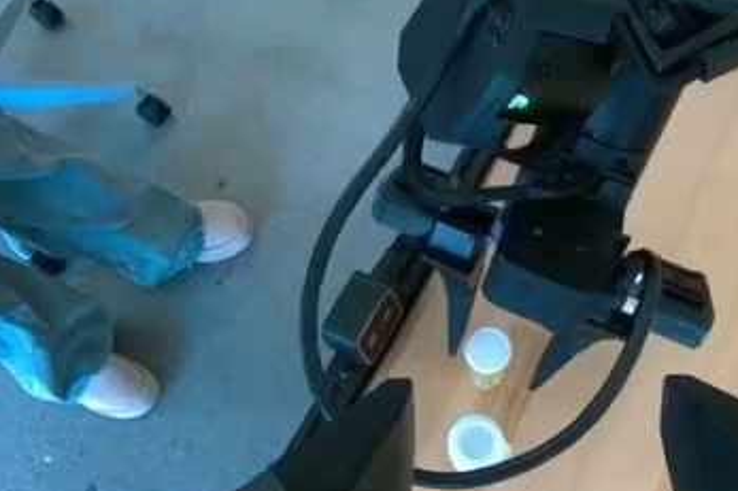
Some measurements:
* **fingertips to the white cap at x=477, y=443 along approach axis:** 226 millimeters
